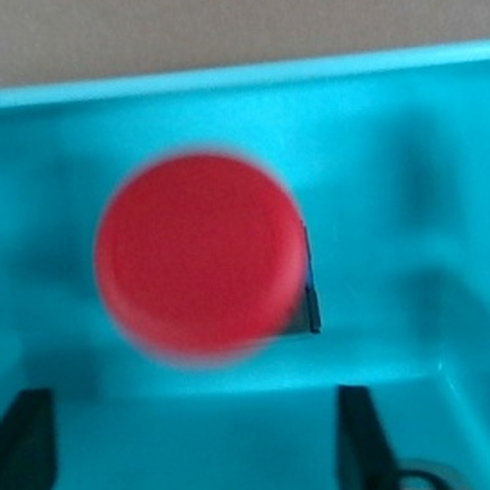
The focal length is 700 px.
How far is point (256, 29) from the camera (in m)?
0.189
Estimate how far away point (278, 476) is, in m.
0.177
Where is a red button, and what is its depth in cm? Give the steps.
Pixel: (199, 254)
Opposite edges: (96, 272), (306, 241)
Size in the image = sqrt((306 - 96)**2 + (272 - 241)**2) = 212 px
Real size ~ 3.1 cm
Depth = focal length * real size / size in the image = 700 * 3.1 / 212 = 10.2 cm
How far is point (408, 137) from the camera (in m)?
0.189
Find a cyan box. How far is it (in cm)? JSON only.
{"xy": [469, 238], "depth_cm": 17.5}
